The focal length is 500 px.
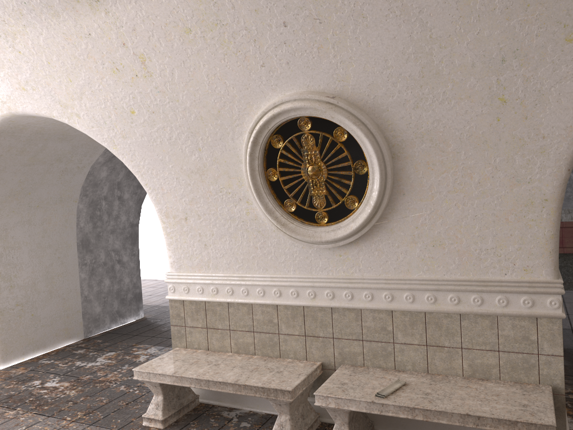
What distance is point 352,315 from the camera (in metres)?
3.98

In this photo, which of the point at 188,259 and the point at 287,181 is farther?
the point at 188,259

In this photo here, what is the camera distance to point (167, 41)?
370 centimetres

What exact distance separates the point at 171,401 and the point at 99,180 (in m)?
3.95

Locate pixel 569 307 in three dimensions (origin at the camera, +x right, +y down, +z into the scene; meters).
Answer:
(4.16, 1.35, 7.29)

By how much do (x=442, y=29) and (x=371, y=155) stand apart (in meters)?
0.95

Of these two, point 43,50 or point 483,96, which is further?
point 43,50

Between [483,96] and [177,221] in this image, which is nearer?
[483,96]

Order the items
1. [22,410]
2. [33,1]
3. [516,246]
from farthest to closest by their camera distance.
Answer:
[22,410], [33,1], [516,246]

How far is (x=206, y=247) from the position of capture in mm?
4544

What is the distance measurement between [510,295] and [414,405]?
102 centimetres

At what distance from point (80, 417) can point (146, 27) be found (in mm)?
3438

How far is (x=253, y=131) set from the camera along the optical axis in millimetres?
3891

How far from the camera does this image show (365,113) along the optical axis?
352 centimetres

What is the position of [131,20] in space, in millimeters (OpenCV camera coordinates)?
(-1142, -1426, 3650)

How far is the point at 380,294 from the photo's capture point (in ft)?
12.7

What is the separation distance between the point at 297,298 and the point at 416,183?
1387 millimetres

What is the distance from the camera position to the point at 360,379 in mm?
3700

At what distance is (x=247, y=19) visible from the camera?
3382mm

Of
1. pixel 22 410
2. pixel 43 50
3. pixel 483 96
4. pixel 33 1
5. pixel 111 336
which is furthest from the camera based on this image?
pixel 111 336

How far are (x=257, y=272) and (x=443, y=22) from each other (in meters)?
2.46

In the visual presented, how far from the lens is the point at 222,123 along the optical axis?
402 cm

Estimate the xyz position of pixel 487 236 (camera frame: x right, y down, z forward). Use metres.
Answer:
(1.41, 0.15, 3.48)
